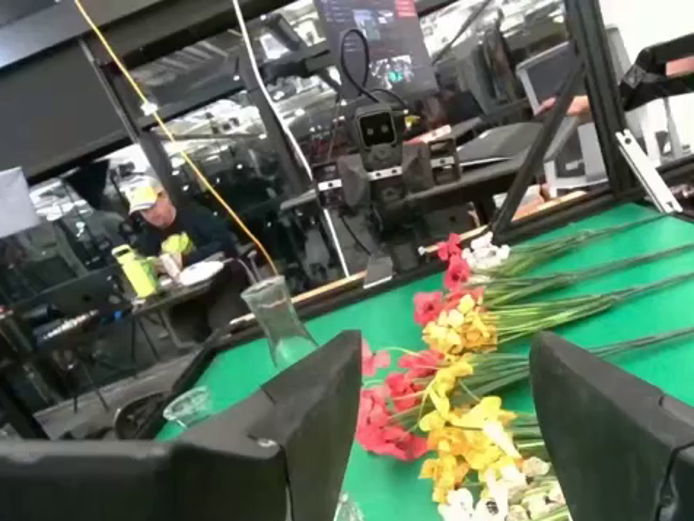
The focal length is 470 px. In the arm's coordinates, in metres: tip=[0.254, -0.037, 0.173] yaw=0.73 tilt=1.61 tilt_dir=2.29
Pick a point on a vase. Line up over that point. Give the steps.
Vase: at (279, 321)
Going straight down, the gripper lands: below the picture
Offset right in the picture ~ -0.183 m
Offset up in the picture ~ 0.342 m
Picture right, in the arm's axes = (cos(yaw), sin(yaw)) = (cos(0.73), sin(0.73)) = (0.745, 0.667)
Picture up, in the arm's axes = (-sin(yaw), cos(yaw)) = (-0.667, 0.745)
Move = offset right * picture right + offset up * picture up = -0.183 * (0.745, 0.667) + 0.342 * (-0.667, 0.745) = (-0.364, 0.133) m
New position = tip + move = (0.254, -0.037) + (-0.364, 0.133) = (-0.110, 0.096) m
Length of the move = sqrt((-0.364)**2 + 0.133**2) = 0.388 m
Lined up already (within 0.02 m)? 0.388 >= 0.02, so no
